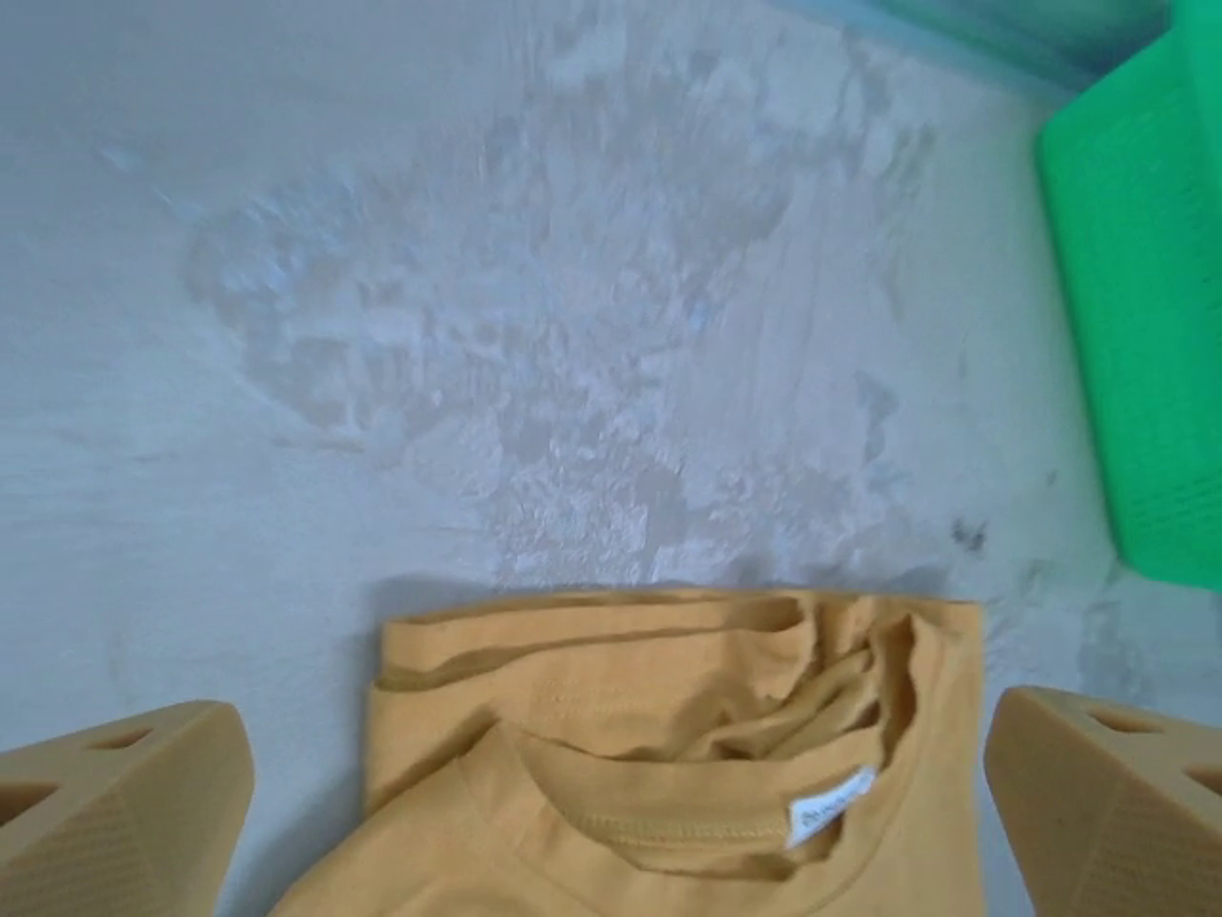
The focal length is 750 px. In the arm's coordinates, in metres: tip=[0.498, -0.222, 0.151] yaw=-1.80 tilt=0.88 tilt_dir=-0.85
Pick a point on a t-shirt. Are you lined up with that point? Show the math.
T-shirt: at (669, 803)
Where the gripper would land if it went straight down: (329, 667)
Gap right in the picture ≈ 0.099 m
Gap up in the picture ≈ -0.042 m
Picture right, in the arm's axes = (cos(yaw), sin(yaw)) = (cos(-1.80), sin(-1.80)) = (-0.227, -0.974)
Picture up, in the arm's axes = (-sin(yaw), cos(yaw)) = (0.974, -0.227)
Move = gap right · picture right + gap up · picture up = 0.099 · (-0.227, -0.974) + (-0.042) · (0.974, -0.227) = (-0.063, -0.087) m
Goal = tip + move = (0.498, -0.222) + (-0.063, -0.087) = (0.435, -0.309) m
Length of the move = √((-0.063)² + (-0.087)²) = 0.107 m
Lined up (within 0.02 m)? 0.107 ≥ 0.02, so no
